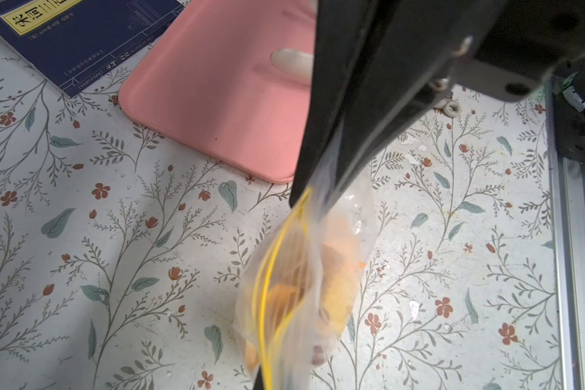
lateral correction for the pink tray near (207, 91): left
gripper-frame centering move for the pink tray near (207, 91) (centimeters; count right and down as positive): -7.6, -8.6
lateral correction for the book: left
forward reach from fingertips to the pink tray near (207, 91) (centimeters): 27.3
